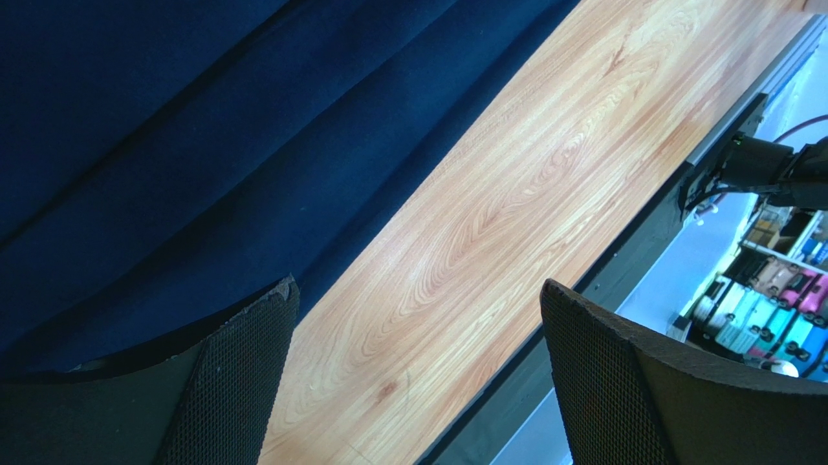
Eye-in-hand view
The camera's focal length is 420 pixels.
<question>Side of the navy cloth at pixel <251, 186> with respect to the end effector: left or right?</question>
<answer>left</answer>
<question>If we only count the gripper's forward direction, how far is the navy cloth at pixel <251, 186> from the fingertips?</question>
<answer>roughly 1 inch</answer>
